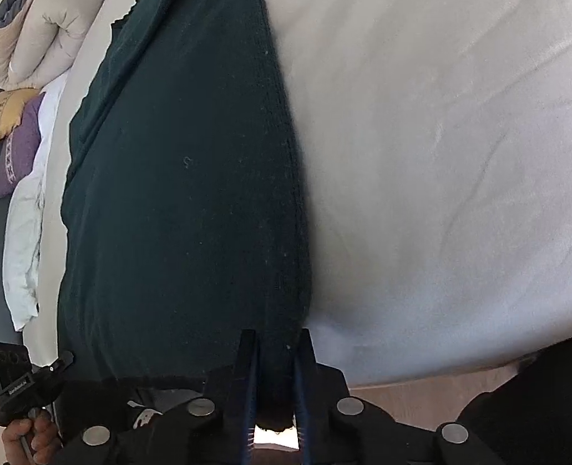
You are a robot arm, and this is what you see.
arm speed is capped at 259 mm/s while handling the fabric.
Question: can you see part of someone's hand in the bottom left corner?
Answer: yes, there's part of a hand down there.

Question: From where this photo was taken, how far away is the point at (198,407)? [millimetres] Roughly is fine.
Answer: Maybe 78 millimeters.

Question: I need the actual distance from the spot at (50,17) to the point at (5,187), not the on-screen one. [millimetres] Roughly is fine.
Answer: Looks like 959 millimeters.

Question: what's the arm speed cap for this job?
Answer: 259 mm/s

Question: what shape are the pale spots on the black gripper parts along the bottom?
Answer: they're round, like little discs.

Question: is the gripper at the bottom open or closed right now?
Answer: closed on the dark fabric

